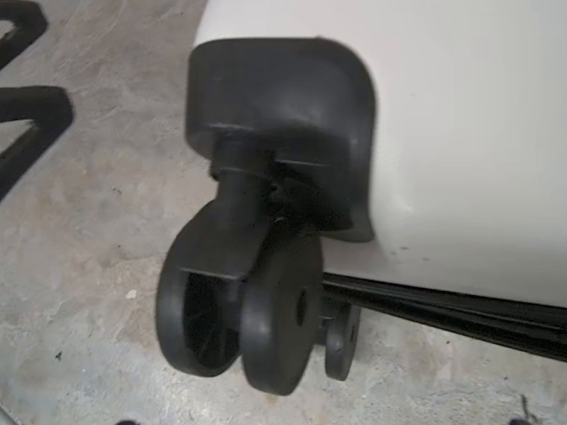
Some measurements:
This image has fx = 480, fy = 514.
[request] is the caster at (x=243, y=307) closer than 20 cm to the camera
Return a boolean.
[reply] true
